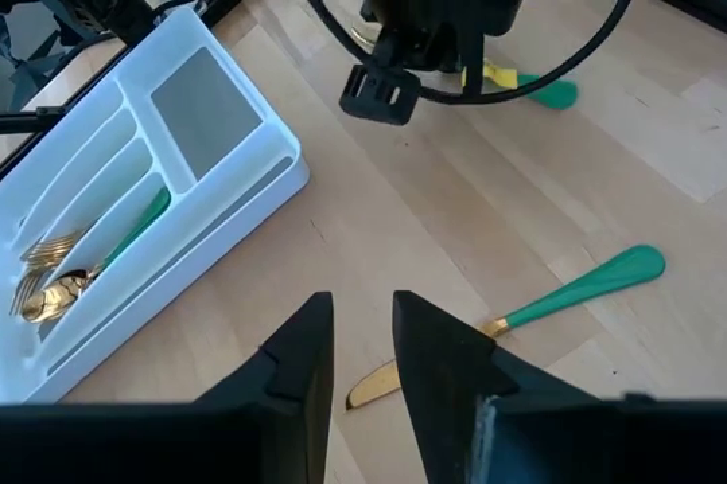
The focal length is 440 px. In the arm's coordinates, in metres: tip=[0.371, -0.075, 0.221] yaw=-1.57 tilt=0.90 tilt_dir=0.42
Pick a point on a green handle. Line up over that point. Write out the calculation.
Green handle: at (636, 266)
Going straight down, the gripper lands at: (491, 398)
Error right in the image: about 0.099 m
Error up in the image: about 0.073 m
Image right, in the arm's axes = (cos(yaw), sin(yaw)) = (cos(-1.57), sin(-1.57)) = (0.001, -1.000)
Image up, in the arm's axes = (-sin(yaw), cos(yaw)) = (1.000, 0.001)
Move = error right * image right + error up * image up = 0.099 * (0.001, -1.000) + 0.073 * (1.000, 0.001) = (0.073, -0.099) m
Target = tip + move = (0.371, -0.075) + (0.073, -0.099) = (0.444, -0.174) m
Length of the move = sqrt(0.073^2 + (-0.099)^2) = 0.123 m
Lined up before the move (within 0.02 m)? 0.123 >= 0.02, so no
